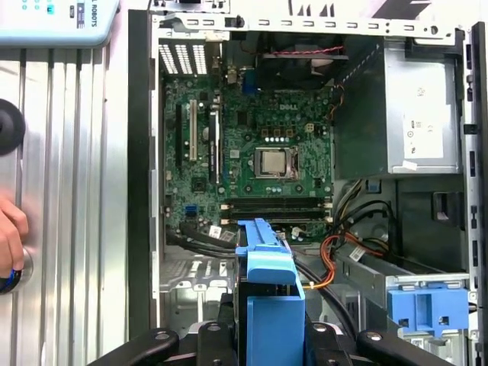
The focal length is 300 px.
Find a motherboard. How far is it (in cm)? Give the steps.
Pixel: (248, 155)
Opposite edges: (165, 157), (332, 163)
Size in the image = sqrt((332 - 165)^2 + (163 - 157)^2) = 167 px
Physical size ≈ 24.6 cm
Distance = focal length * physical size / size in the image = 300 * 24.6 / 167 = 44.2 cm
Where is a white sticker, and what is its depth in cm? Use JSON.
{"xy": [358, 252], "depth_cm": 41.0}
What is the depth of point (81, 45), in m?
0.420
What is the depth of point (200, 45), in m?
0.345
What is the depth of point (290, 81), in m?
0.377
